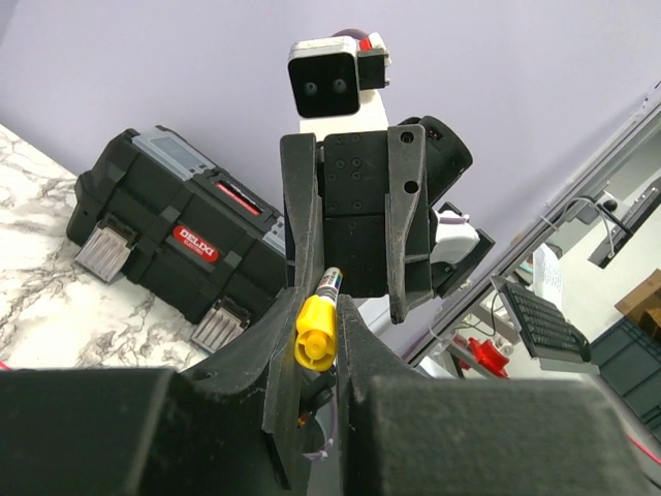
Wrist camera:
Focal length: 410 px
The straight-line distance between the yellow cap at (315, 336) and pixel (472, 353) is 156 cm.
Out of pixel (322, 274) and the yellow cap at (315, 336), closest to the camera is the yellow cap at (315, 336).
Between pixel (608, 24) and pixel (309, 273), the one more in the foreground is pixel (309, 273).
